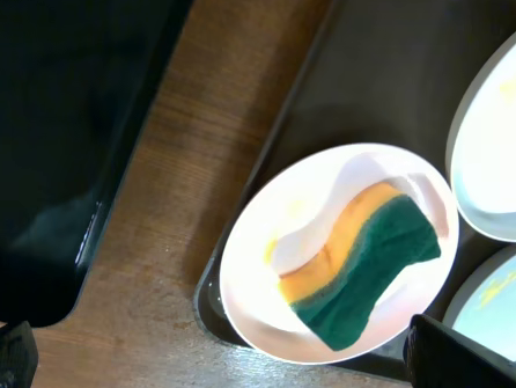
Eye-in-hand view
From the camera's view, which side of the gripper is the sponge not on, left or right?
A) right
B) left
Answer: B
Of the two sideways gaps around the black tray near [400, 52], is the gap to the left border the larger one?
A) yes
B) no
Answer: A
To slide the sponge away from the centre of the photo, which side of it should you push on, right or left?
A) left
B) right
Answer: A
